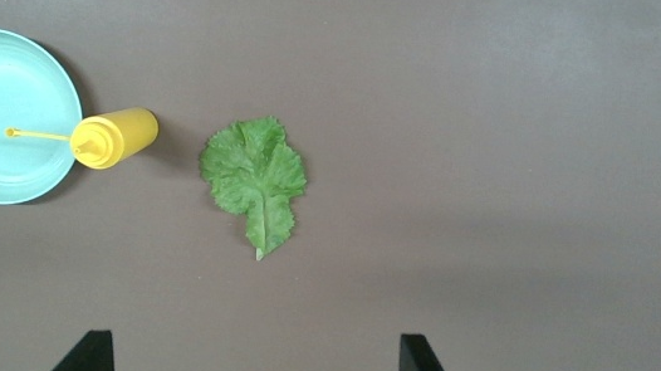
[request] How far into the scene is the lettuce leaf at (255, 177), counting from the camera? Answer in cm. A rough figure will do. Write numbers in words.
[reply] fifty-seven centimetres
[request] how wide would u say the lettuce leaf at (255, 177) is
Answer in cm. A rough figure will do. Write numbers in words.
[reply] eleven centimetres
